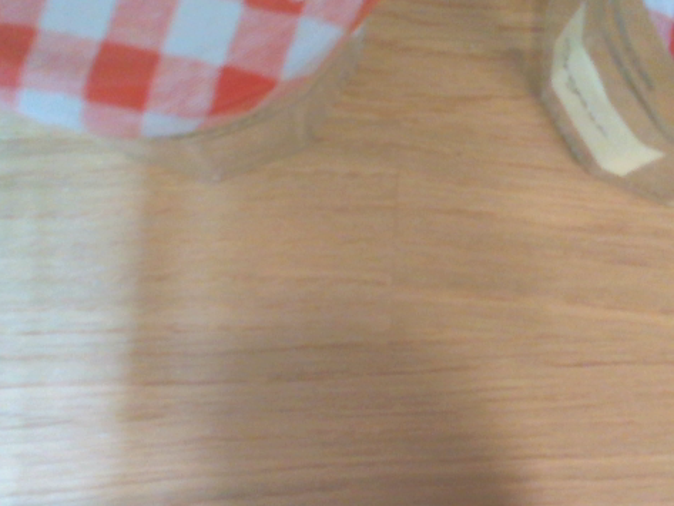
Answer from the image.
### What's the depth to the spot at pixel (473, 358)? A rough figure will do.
22 centimetres

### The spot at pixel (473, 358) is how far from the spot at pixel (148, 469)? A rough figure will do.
9 centimetres

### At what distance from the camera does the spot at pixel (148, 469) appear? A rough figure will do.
22 centimetres

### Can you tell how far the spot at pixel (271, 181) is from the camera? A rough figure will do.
22 centimetres

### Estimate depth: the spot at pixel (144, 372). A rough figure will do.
22 centimetres

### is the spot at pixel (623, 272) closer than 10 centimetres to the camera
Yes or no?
no

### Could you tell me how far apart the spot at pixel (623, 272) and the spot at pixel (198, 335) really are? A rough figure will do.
11 centimetres

